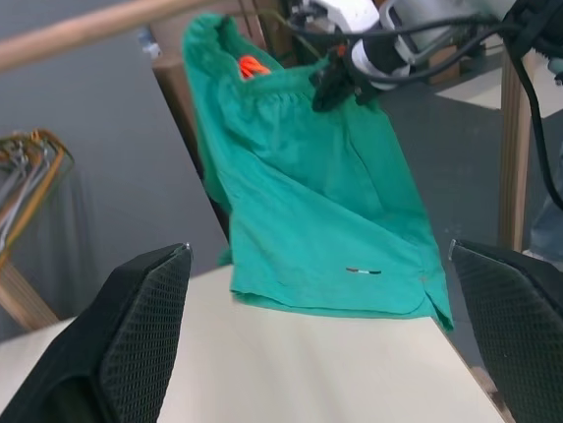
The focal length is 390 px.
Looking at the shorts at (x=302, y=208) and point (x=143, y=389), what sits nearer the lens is point (x=143, y=389).
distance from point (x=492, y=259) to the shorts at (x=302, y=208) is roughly 38.5 centimetres
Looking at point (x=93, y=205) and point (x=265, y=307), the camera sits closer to point (x=265, y=307).
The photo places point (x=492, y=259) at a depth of 8.4 centimetres.
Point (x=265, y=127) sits 46.1 centimetres from the camera.
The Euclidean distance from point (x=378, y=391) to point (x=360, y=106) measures 28.1 centimetres.
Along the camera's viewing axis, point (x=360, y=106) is 41.8 centimetres out.
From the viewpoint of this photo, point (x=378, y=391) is 31.1 centimetres away.
